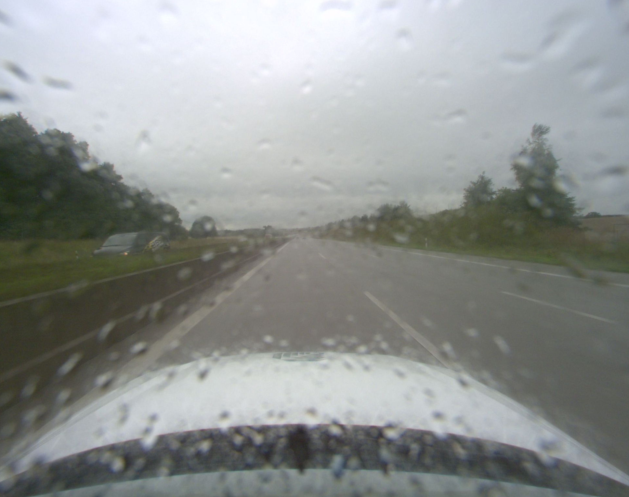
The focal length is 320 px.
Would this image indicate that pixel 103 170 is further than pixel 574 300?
Yes

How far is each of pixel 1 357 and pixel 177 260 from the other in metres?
5.04

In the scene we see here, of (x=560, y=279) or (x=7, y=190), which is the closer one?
(x=560, y=279)

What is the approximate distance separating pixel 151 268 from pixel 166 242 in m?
12.6

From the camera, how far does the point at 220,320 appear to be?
595cm

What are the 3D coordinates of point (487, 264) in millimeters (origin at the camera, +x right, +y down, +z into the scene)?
(8186, 731, 15714)

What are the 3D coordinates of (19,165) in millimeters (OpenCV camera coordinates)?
(-44661, -12373, 44186)

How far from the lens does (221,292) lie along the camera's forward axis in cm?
837

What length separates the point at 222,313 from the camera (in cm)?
615

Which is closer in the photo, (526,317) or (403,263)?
(526,317)

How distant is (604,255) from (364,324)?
18558mm

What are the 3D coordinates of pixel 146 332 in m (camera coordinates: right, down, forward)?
(-2.77, 1.35, 5.06)

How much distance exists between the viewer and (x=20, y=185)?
156 feet

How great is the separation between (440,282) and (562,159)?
3424cm

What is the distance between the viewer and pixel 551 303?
705 cm

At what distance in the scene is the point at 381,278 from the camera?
11.0 metres

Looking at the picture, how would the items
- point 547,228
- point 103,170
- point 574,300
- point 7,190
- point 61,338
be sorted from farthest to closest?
point 103,170
point 7,190
point 547,228
point 574,300
point 61,338

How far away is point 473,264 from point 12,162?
60529 mm

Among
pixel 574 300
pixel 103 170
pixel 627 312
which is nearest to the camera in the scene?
pixel 627 312

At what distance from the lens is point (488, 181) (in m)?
49.2

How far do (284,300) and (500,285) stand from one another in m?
6.51

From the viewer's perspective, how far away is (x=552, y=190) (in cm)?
3226

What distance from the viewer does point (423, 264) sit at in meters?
16.0
